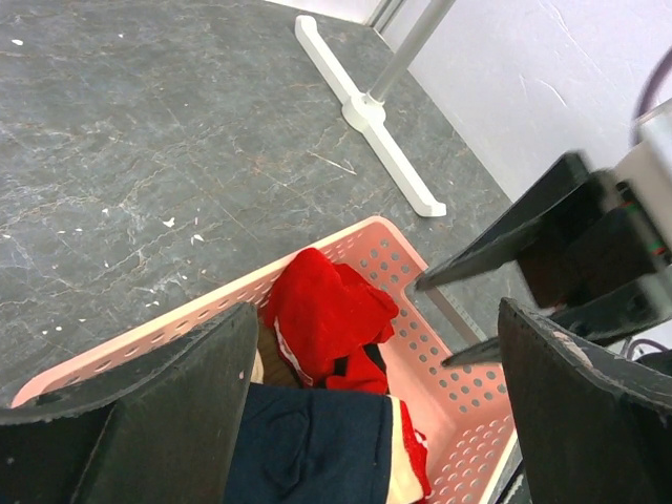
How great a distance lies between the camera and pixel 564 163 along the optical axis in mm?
232

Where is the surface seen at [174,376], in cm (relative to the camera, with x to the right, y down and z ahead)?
(-3.1, 2.4, 9.2)

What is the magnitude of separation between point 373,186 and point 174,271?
29.1 centimetres

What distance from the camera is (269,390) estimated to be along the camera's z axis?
28.1 cm

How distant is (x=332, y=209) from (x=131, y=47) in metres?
0.260

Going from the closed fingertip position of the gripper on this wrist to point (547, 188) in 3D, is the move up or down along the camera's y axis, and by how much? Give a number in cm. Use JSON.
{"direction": "up", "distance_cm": 5.5}

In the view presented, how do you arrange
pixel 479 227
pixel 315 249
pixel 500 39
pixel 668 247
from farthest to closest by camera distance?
pixel 500 39
pixel 479 227
pixel 315 249
pixel 668 247

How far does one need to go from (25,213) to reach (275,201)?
0.205m

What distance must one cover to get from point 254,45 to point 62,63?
257 mm

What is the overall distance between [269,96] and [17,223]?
0.323m

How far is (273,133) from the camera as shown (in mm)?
528

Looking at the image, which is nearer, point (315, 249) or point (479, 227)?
point (315, 249)

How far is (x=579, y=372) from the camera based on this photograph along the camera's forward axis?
0.083 m

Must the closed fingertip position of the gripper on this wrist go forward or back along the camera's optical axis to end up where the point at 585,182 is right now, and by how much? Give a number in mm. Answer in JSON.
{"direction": "forward", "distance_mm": 80}

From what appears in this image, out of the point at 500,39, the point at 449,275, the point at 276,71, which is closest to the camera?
the point at 449,275

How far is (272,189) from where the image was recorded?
18.67 inches

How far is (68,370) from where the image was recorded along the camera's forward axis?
0.212m

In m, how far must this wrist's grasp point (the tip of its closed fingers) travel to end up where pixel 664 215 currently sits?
0.162

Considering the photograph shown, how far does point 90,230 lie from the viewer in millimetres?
347

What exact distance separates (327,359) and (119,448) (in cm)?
23.3

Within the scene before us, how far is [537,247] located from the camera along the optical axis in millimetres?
277

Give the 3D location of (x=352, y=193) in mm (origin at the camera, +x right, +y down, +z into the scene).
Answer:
(21, -69, 543)

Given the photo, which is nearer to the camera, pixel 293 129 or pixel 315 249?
pixel 315 249

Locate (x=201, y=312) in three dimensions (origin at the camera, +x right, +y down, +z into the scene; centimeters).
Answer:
(-7.7, 3.5, 27.0)

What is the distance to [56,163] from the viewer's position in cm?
36.3

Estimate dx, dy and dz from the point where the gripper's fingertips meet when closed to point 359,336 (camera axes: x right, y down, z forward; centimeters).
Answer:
(0.3, 3.6, 14.6)

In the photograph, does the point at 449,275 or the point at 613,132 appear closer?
the point at 449,275
